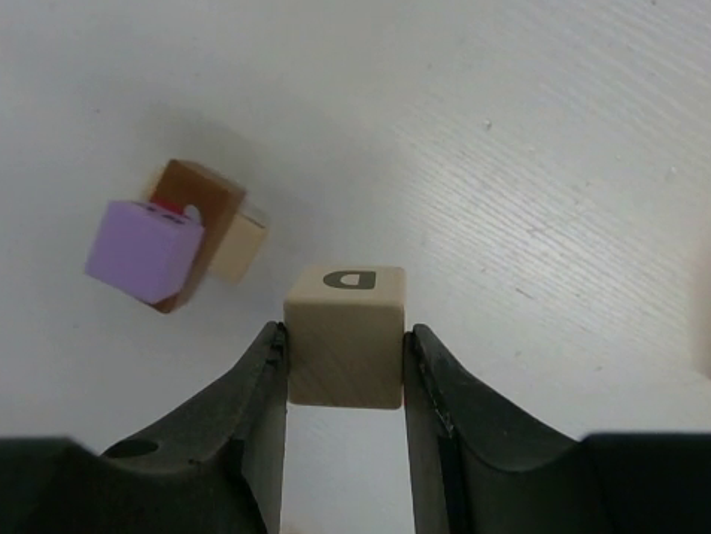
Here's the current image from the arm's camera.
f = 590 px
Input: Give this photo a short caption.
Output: Gripper holding a wooden block
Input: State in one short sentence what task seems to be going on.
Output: The gripper seems to be picking up or placing a block, perhaps to stack it.
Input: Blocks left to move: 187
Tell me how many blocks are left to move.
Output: 187 blocks
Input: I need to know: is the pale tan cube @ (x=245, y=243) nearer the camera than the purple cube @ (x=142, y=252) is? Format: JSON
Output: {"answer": false}
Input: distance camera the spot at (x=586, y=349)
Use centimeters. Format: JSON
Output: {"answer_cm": 28.6}
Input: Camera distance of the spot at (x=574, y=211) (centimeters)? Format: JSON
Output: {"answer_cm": 27.8}
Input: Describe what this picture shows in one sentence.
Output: A dark two-fingered gripper holds a pale wooden block with a dark letter-like mark above a whitish surface, with purple, brown and tan blocks clustered to the left.
